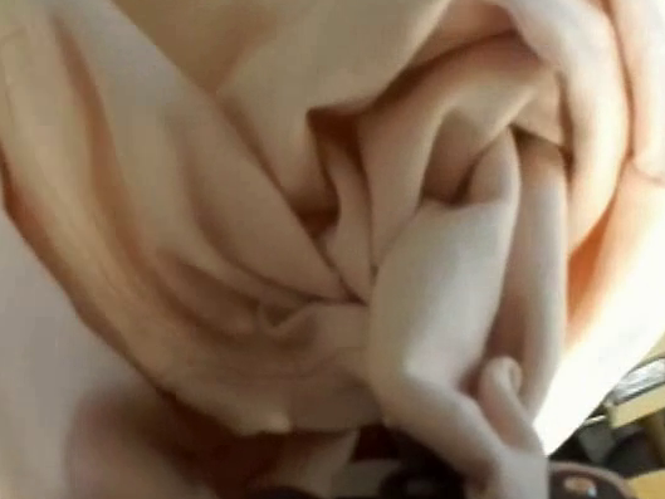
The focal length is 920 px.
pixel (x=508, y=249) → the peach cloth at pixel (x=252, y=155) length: 0.05 meters.
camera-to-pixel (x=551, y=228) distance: 0.15 meters.
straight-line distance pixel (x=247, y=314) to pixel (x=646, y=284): 0.07 meters.
